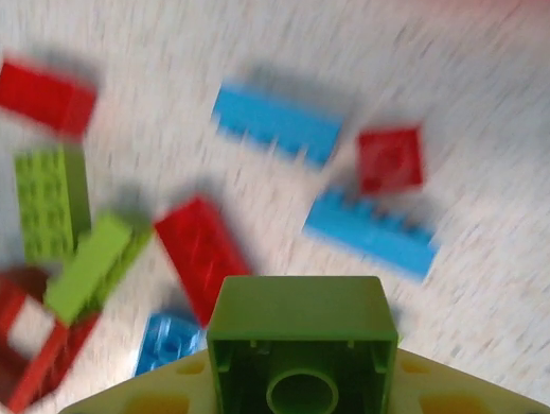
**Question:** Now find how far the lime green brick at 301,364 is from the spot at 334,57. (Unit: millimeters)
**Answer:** 195

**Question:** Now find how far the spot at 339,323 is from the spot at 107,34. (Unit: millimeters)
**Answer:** 248

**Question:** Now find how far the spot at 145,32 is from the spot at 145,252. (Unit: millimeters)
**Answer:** 130

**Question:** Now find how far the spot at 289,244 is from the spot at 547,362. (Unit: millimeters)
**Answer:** 154

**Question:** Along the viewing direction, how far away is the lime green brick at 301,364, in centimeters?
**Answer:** 7.0

